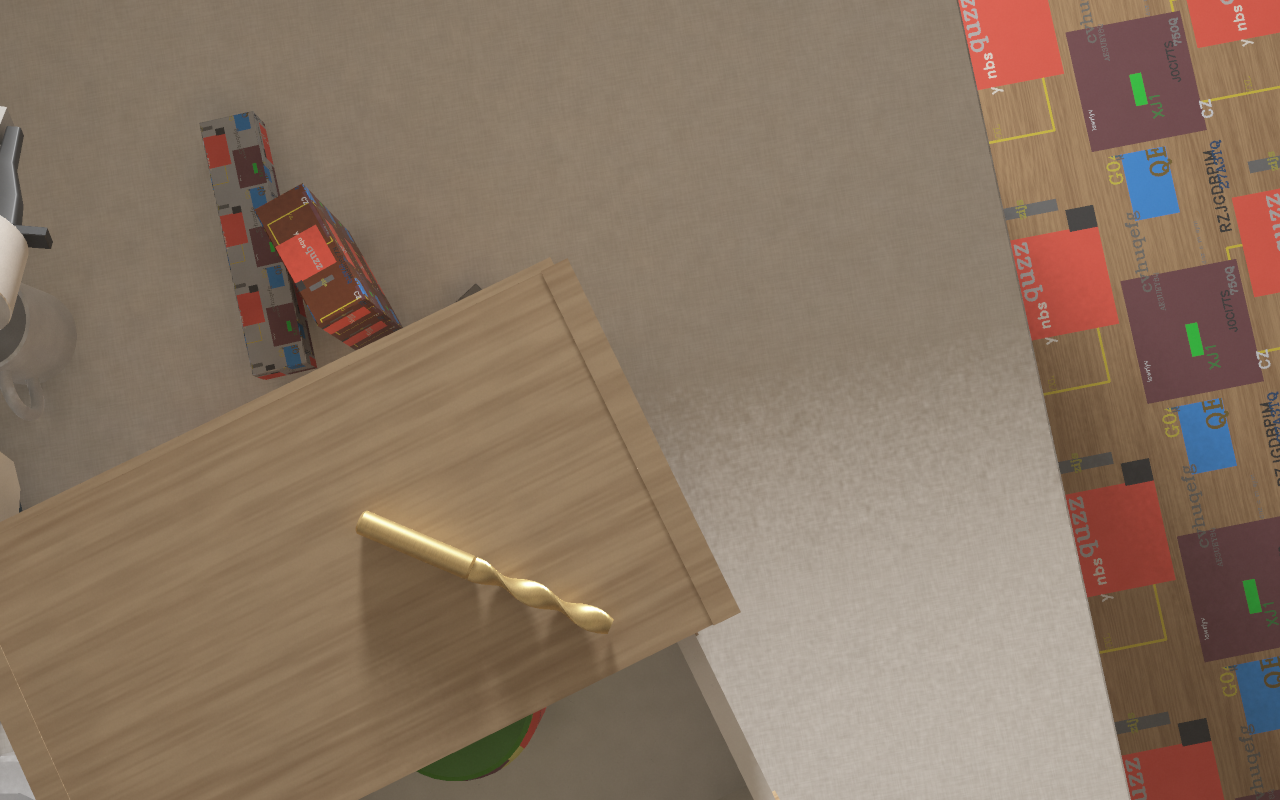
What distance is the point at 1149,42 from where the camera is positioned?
85.96 inches

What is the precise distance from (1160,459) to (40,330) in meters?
1.476

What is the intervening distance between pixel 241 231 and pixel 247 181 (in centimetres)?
4.0

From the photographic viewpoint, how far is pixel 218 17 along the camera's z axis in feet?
4.342

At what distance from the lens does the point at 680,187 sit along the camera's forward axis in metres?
1.313

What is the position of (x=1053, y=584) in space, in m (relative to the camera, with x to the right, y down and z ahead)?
(0.332, 0.148, 1.287)

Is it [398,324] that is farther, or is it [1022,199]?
[1022,199]

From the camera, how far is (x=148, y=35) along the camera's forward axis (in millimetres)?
1322

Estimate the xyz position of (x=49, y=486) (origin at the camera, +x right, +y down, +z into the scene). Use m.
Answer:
(-0.476, 0.070, 1.292)

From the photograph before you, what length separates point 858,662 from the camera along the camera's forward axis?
1.282 meters

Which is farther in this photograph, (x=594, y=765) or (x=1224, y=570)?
(x=1224, y=570)

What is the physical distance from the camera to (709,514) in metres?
1.291

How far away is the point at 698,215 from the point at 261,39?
1.275ft

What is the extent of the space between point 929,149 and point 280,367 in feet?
1.814

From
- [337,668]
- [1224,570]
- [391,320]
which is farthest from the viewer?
[1224,570]

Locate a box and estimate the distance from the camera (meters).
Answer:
(327,268), 1.120 meters

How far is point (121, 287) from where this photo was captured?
4.281 ft

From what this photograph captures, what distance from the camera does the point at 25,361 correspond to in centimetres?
122.3
